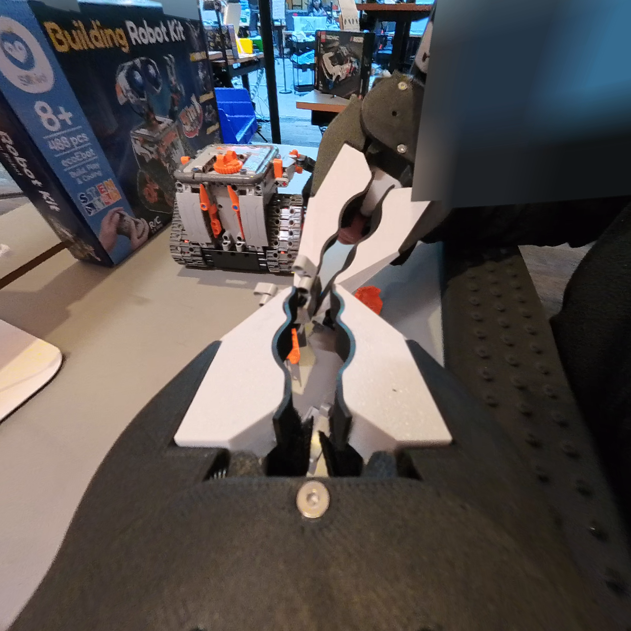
The scene depth at the light grey connector located at column 303, row 268 is 14.0 centimeters.
The estimated distance from the loose grey connector located at column 264, row 292 to the tracked grey-and-orange robot model located at column 235, row 208 is 14.6 centimeters.
The photo places the loose grey connector located at column 264, row 292 at a depth of 16.4 centimeters.
The camera is separated from point column 256, row 315 by 10.8 centimeters.
Between point column 147, row 158 and the tracked grey-and-orange robot model located at column 235, row 208, the more distant from the lens is point column 147, row 158.
The blue kit box located at column 85, row 136 appears at a camera distance of 27.2 centimeters.
In camera coordinates, point column 106, row 280 has a depth of 32.3 centimeters.
The camera is separated from point column 553, row 266 by 151.3 centimeters.
